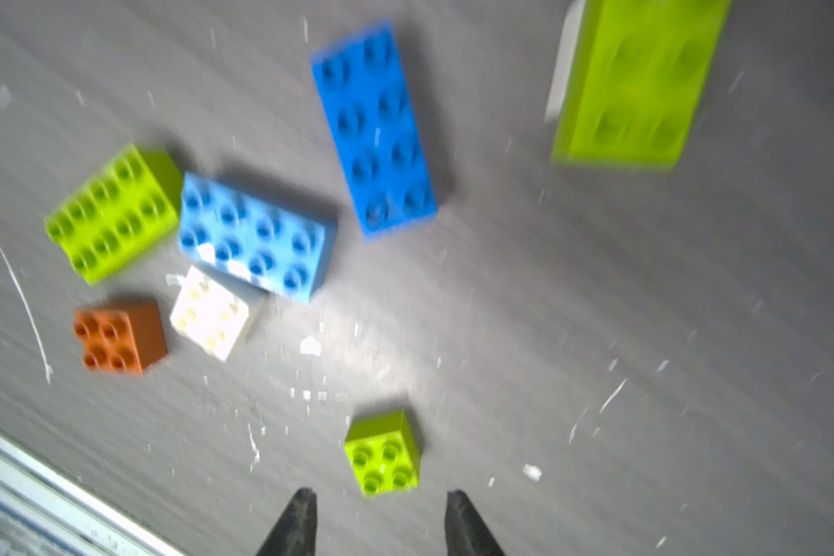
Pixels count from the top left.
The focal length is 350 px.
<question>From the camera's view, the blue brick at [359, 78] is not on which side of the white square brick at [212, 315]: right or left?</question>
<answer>left</answer>
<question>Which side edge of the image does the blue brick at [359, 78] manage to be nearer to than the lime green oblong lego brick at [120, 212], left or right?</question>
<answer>right</answer>
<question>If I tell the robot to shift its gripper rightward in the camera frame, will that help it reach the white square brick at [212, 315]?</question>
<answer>no</answer>
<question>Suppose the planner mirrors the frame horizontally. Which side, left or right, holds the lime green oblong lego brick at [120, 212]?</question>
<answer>right</answer>
